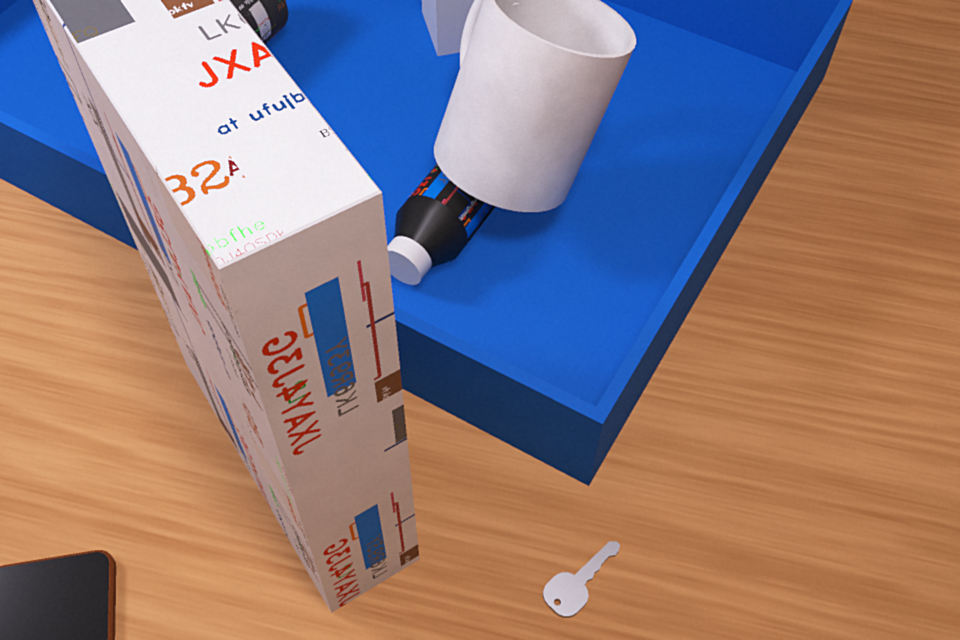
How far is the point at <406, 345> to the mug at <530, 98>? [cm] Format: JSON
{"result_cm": 16}
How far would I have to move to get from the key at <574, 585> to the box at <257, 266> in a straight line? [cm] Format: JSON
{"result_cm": 32}
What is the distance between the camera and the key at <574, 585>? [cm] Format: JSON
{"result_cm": 56}
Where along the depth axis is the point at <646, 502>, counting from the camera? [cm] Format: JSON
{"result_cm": 60}
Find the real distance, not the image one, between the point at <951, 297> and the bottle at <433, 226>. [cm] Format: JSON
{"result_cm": 34}
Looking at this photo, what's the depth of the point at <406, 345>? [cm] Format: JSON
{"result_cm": 59}
